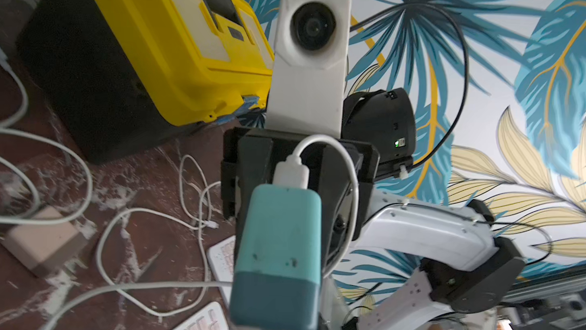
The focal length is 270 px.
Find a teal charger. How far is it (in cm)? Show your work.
Position in the image: (276, 282)
Opposite edges: (236, 259), (321, 270)
Apparent size = √((321 − 236)² + (270 − 259)²) = 86 px
Real size ≈ 2.8 cm
Distance from the camera = focal length × real size ÷ apparent size = 270 × 2.8 ÷ 86 = 8.8 cm
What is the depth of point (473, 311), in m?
0.38
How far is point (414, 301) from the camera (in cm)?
43.8
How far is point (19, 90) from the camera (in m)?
0.28
